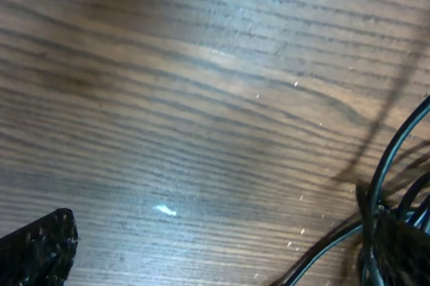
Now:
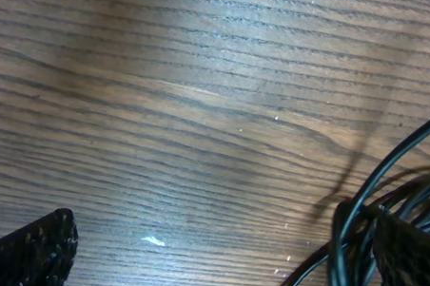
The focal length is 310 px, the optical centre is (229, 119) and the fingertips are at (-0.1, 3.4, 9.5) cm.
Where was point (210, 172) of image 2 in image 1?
[225, 140]
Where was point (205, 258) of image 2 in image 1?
[217, 229]
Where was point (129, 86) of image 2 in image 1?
[141, 46]
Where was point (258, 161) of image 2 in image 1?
[275, 129]
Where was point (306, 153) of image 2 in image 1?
[325, 123]
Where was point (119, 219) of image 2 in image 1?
[130, 187]
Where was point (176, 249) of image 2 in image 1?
[188, 219]
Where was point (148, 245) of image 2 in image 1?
[160, 214]
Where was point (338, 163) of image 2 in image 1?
[357, 134]
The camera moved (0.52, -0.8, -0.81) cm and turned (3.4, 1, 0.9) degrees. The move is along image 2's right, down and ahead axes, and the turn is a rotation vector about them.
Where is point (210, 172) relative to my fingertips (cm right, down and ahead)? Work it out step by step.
Same point in image 1: (225, 140)
Lens distortion: small
With the camera's turn undone = (225, 140) rotated by (-3.4, -1, -0.9) degrees = (220, 159)
Disparity in y = 159 - 172 = -13 px
Pixels from centre = 159 - 119 = 40 px
Depth = (focal length * move down - pixels from centre * move ahead) / disparity = (310 * (-0.8) - 40 * (-0.81)) / (-13) = (-248 - (-32.4)) / (-13) = -215.6 / (-13) = 16.6 cm
Right of the camera = (x - centre x) * depth / focal length = (210 - 229) * 16.6 / 310 = -1.0 cm
Down from the camera = (y - centre y) * depth / focal length = (172 - 119) * 16.6 / 310 = 2.8 cm
From the fingertips = (right, down, depth) - fingertips = (-1.0, 2.8, 16.6) - (-0.1, 3.4, 9.5) = (-0.9, -0.6, 7.1) cm
Would the fingertips close on that exact spot? no
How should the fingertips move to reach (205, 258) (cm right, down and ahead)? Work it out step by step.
Same point in image 1: (217, 229)
Lens distortion: small
With the camera's turn undone = (217, 229) rotated by (-3.4, -1, -0.9) degrees = (213, 251)
Disparity in x = 213 - 205 = 8 px, too small to triangulate
Depth by eye ≈ 17.1 cm
Right of the camera = (x - centre x) * depth / focal length = (205 - 229) * 17.1 / 310 = -1.3 cm
Down from the camera = (y - centre y) * depth / focal length = (258 - 119) * 17.1 / 310 = 7.7 cm
From the fingertips = (right, down, depth) - fingertips = (-1.3, 7.7, 17.1) - (-0.1, 3.4, 9.5) = (-1.2, 4.3, 7.6) cm
Would the fingertips close on that exact spot? no
